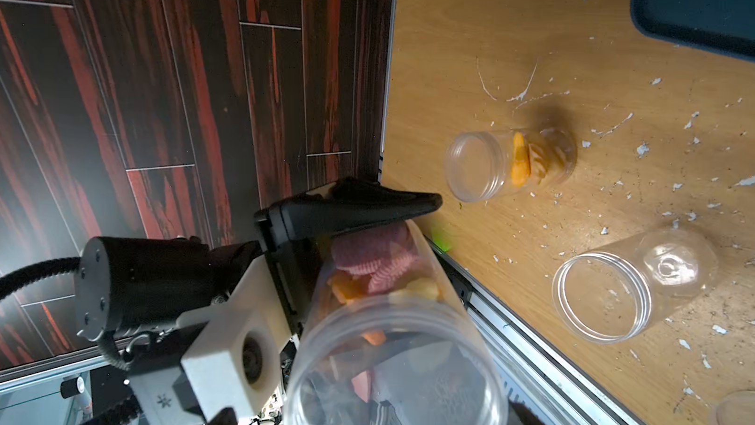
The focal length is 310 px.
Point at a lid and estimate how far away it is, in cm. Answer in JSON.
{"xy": [392, 422], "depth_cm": 9.3}
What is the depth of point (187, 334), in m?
0.125
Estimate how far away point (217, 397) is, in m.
0.113
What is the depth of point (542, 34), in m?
0.349
